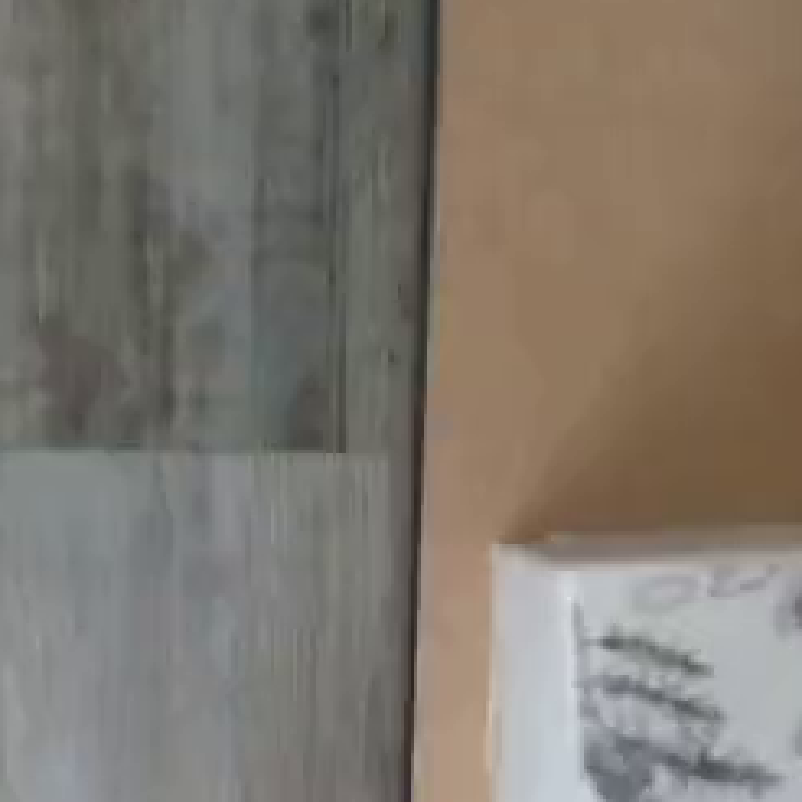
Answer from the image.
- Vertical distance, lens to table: 352mm
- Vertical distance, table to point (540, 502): 0mm
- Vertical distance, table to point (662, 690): 182mm
